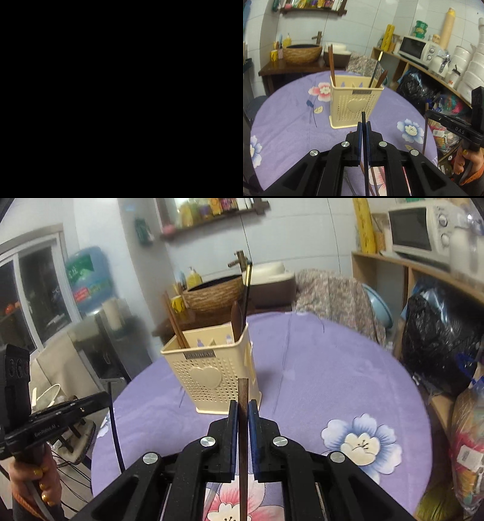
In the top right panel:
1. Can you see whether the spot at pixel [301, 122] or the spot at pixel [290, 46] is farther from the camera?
the spot at pixel [290, 46]
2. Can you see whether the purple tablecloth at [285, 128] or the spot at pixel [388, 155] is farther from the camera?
the purple tablecloth at [285, 128]
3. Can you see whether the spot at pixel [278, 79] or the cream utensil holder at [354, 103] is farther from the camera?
the spot at pixel [278, 79]
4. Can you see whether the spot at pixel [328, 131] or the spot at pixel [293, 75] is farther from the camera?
the spot at pixel [293, 75]
